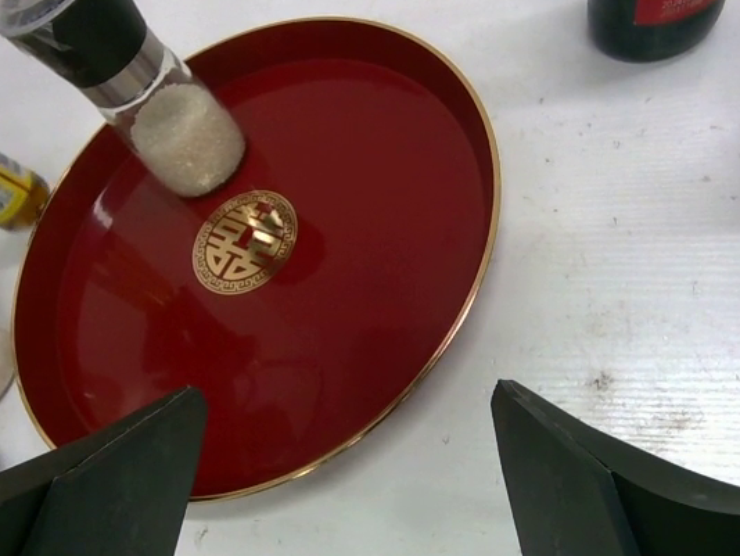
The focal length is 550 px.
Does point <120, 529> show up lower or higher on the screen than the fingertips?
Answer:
Lower
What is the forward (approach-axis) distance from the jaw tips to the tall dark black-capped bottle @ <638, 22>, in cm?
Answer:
About 19.8 centimeters
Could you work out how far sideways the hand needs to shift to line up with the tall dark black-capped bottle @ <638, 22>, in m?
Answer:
0.139 meters to the right
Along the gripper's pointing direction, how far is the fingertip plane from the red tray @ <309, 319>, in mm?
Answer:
About 105 millimeters
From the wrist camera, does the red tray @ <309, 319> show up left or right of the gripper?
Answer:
Left
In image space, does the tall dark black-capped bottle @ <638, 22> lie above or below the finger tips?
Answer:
Above
